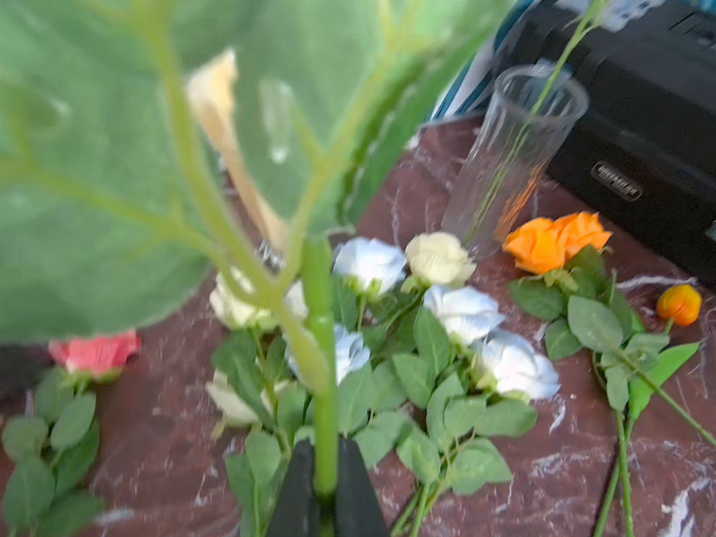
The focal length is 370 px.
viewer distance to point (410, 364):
35.4cm
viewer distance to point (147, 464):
33.8cm
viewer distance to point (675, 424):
41.4cm
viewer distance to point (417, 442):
35.0cm
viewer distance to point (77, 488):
32.2cm
